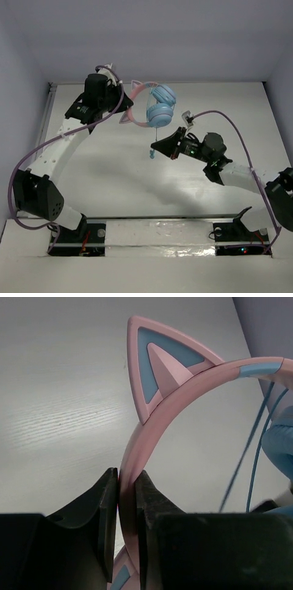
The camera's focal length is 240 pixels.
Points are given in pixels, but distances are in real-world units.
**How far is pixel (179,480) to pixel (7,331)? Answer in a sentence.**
Pixel (7,331) lies at a distance from pixel (179,480) of about 433 millimetres.

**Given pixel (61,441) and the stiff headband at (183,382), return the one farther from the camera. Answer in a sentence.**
From the camera's viewpoint, the farther of pixel (61,441) and the stiff headband at (183,382) is pixel (61,441).

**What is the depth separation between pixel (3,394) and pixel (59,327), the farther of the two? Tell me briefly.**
Relative to pixel (3,394), pixel (59,327) is further back by 69 millimetres.

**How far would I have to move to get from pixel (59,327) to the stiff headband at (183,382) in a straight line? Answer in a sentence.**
distance from pixel (59,327) to the stiff headband at (183,382) is roughly 417 millimetres

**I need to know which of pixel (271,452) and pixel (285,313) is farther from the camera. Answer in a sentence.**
Of pixel (271,452) and pixel (285,313), the camera is farther from pixel (285,313).

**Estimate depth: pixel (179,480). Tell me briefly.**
Along the camera's viewing axis, pixel (179,480) is 528 millimetres out.

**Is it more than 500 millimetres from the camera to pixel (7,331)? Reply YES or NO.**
NO

